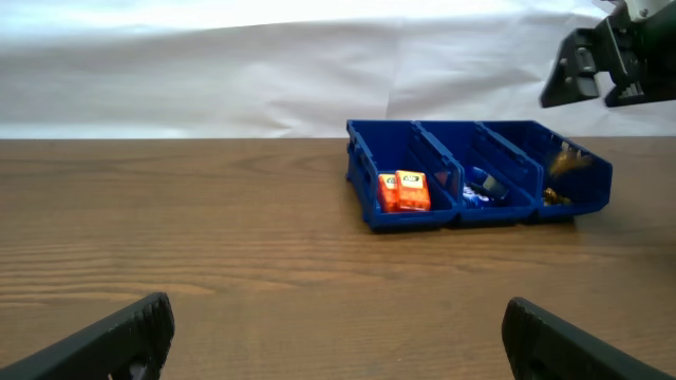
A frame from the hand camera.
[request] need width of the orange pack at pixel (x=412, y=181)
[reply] Just about 35 mm.
